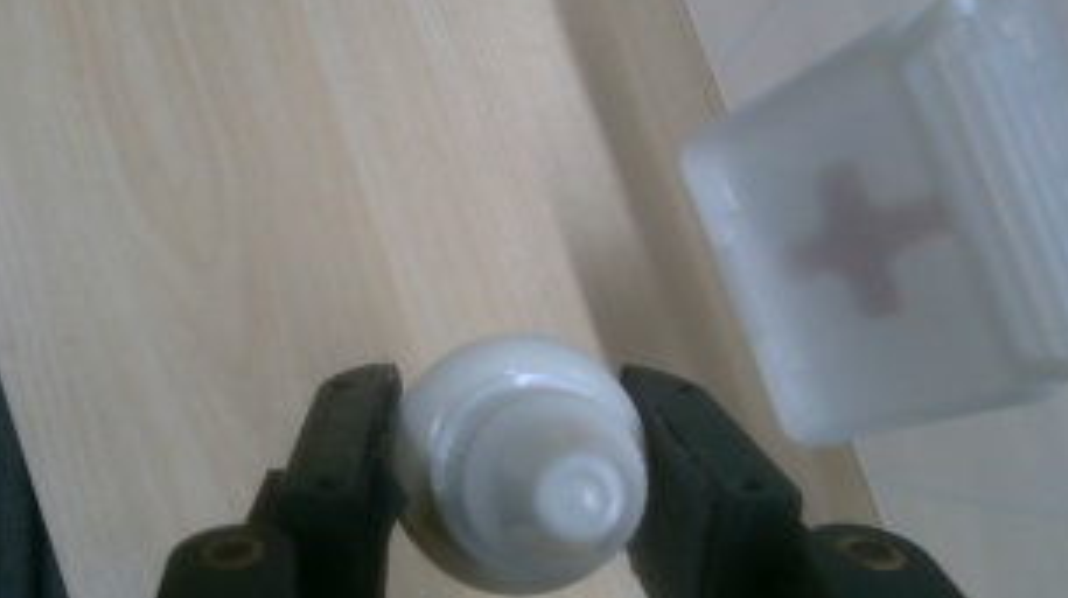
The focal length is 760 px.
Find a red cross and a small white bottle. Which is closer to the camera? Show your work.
Red cross: at (863, 232), depth ≈ 14.3 cm
Small white bottle: at (519, 452), depth ≈ 8.1 cm
Comparison: 8.1 < 14.3
Closer to the camera: small white bottle
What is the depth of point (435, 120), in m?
0.211
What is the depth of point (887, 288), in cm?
14.2
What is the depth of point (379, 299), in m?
0.209
